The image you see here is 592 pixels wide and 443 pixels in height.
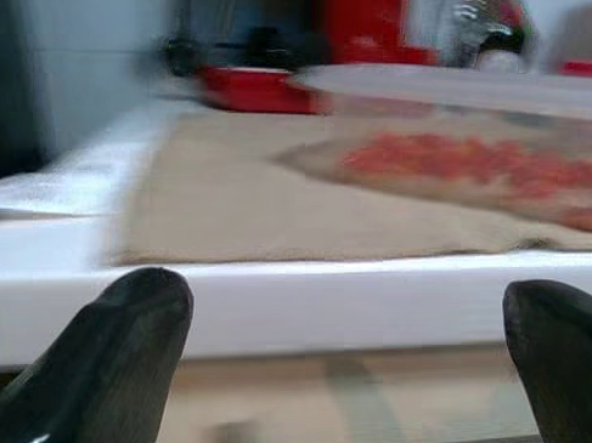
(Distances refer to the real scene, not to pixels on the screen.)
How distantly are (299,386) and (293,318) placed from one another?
45mm

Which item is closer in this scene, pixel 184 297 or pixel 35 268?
pixel 184 297

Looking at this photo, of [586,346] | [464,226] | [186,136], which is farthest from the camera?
[186,136]

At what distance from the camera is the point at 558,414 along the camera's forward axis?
7.9cm

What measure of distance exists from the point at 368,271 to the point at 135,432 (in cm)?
11.9

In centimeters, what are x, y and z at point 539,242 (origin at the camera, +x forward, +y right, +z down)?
(21.8, 10.8, 0.9)

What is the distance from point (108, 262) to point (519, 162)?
19.7 cm

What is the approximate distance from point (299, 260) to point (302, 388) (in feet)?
0.202

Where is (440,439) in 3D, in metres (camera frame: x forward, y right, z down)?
(0.228, 0.068, 0.103)

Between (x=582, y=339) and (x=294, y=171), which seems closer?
(x=582, y=339)

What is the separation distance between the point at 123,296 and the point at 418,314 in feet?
0.430

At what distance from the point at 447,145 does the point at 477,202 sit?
33 millimetres

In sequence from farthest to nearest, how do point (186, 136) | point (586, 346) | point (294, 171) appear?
point (186, 136), point (294, 171), point (586, 346)

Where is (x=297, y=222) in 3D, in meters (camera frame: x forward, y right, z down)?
(0.217, 0.001, 0.001)

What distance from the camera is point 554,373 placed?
8.0 centimetres

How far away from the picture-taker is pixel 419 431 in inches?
8.84

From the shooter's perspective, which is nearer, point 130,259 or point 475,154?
point 130,259

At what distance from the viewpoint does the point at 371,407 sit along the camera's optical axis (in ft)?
0.711

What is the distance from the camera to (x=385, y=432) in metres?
0.222

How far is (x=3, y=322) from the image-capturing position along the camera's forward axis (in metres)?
0.166

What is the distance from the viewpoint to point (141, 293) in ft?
0.271

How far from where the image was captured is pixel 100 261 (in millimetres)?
173

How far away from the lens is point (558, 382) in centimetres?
7.9
